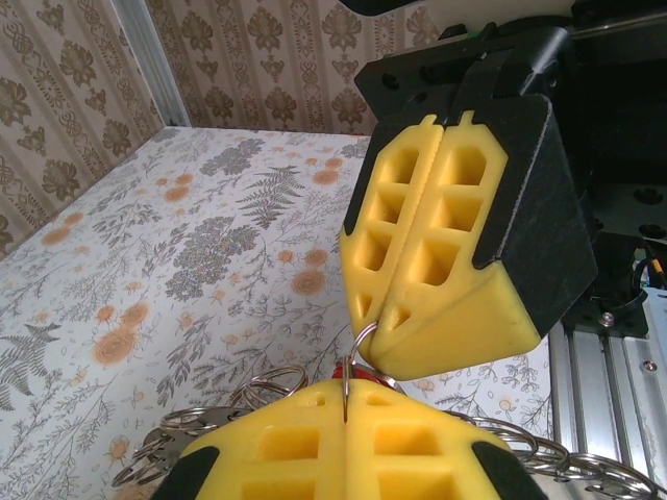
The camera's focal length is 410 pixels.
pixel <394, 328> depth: 9.8 cm
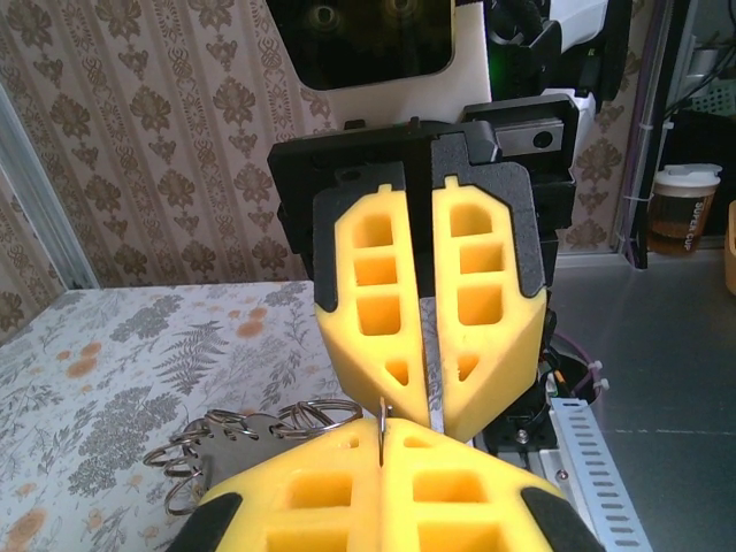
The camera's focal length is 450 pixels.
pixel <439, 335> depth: 10.3 cm
